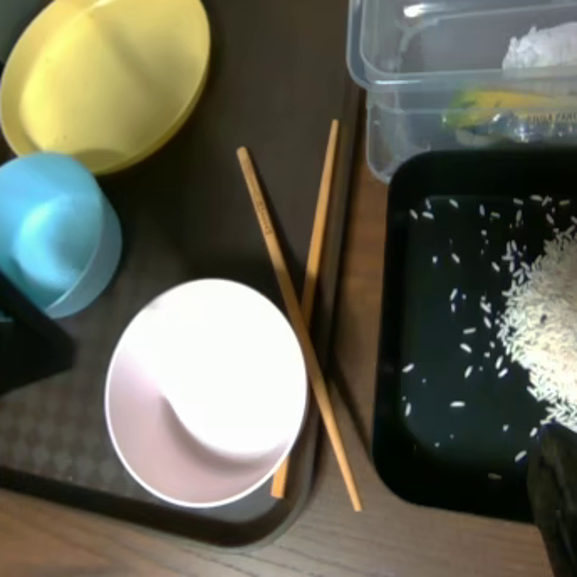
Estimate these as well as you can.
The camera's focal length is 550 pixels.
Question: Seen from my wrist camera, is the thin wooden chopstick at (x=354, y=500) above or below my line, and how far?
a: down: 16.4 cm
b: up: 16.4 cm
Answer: a

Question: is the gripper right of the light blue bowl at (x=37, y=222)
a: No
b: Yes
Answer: b

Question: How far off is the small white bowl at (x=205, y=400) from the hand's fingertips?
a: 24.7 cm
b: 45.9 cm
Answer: a

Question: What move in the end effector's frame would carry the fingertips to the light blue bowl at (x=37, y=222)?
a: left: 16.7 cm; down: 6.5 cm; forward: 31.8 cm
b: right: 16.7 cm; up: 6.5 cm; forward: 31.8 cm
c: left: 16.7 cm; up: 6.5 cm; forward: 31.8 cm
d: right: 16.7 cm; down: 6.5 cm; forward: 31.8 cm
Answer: a

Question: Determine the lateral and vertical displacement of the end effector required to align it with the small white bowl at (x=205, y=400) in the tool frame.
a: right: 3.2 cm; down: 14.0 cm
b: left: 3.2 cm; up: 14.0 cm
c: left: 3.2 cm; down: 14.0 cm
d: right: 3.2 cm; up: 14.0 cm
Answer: c

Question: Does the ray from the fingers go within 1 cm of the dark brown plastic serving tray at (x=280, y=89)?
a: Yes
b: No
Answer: b

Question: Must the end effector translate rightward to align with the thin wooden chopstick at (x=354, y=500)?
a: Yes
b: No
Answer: a

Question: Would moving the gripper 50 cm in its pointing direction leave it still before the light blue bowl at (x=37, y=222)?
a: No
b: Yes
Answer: a

